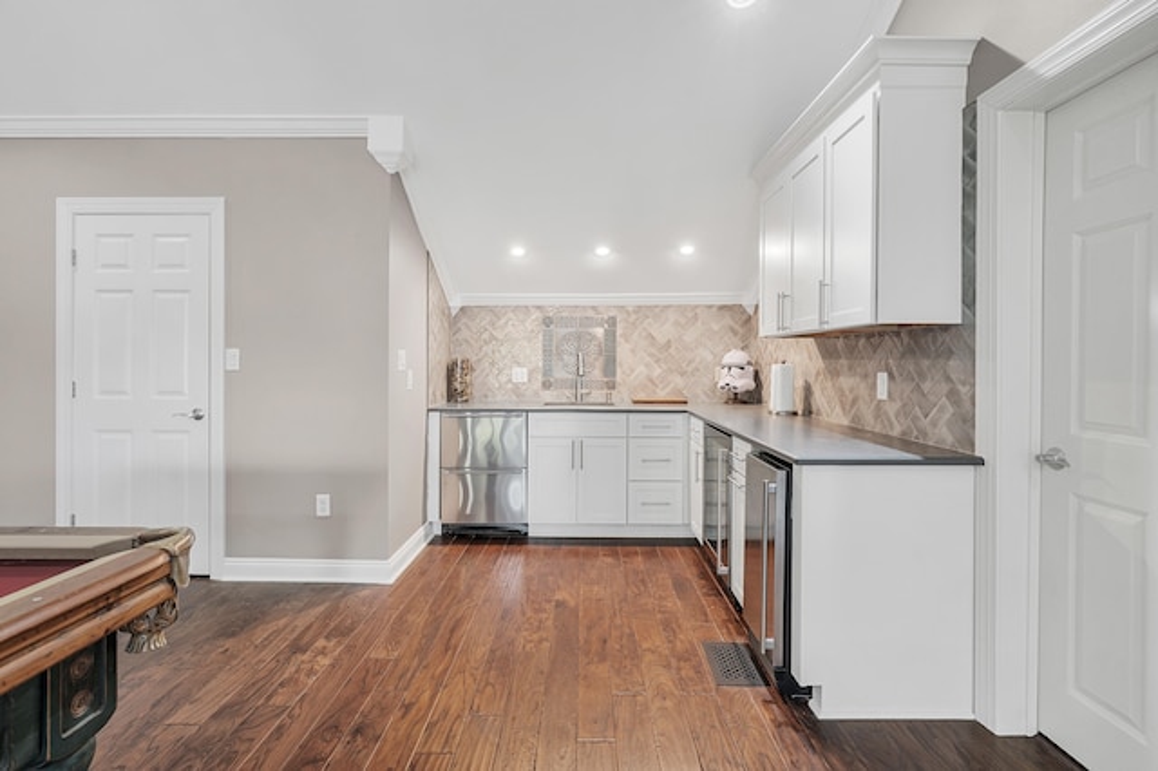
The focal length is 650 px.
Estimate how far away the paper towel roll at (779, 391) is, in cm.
388.9
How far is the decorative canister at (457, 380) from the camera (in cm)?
480.1
